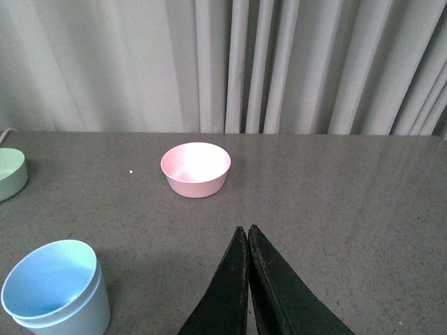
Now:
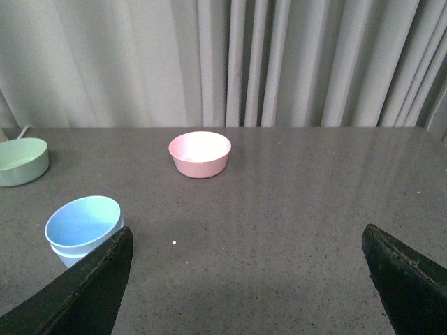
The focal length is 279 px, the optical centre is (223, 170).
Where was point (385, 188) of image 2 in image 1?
[401, 212]
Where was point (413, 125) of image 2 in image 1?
[430, 132]
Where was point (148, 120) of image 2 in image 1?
[140, 124]
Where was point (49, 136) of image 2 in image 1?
[31, 142]
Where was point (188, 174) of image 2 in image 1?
[182, 194]
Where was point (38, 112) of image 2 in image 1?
[19, 114]
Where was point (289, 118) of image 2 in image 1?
[294, 125]
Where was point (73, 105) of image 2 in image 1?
[58, 107]
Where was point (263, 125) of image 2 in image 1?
[266, 132]
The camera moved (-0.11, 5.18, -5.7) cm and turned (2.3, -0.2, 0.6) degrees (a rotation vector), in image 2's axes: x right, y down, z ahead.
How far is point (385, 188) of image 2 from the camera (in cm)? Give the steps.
In image 1: (401, 212)
Lens distortion: small
Without the rotation = (401, 212) rotated by (-2.3, 0.2, -0.6) degrees = (404, 222)
Disparity in y = 222 - 188 = 34 px
Pixels from centre = 222 - 170 = 52 px
Depth = (focal length * move down - pixels from centre * move ahead) / disparity = (279 * 5.18 - 52 * (-5.7)) / 34 = (1445.22 - (-296.4)) / 34 = 1741.62 / 34 = 51.2 cm
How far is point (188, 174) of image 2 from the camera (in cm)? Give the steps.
In image 1: (182, 194)
Lens distortion: small
Without the rotation = (182, 194) rotated by (-2.3, 0.2, -0.6) degrees = (183, 206)
Disparity in y = 206 - 174 = 32 px
Pixels from centre = 206 - 170 = 36 px
Depth = (focal length * move down - pixels from centre * move ahead) / disparity = (279 * 5.18 - 36 * (-5.7)) / 32 = (1445.22 - (-205.2)) / 32 = 1650.42 / 32 = 51.6 cm
